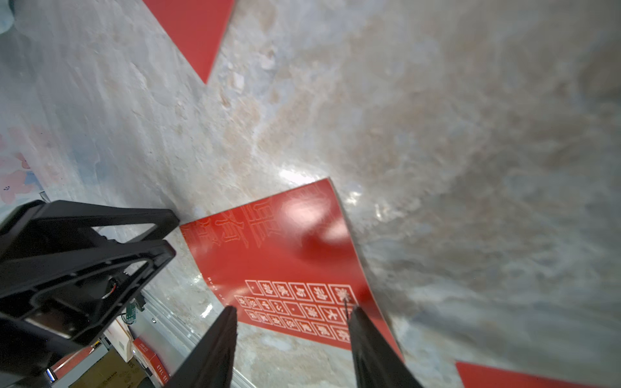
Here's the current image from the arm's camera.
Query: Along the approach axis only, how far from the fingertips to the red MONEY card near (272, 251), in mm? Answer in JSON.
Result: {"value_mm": 32}
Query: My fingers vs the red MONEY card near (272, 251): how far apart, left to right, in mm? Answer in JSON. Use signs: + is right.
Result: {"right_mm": -14}
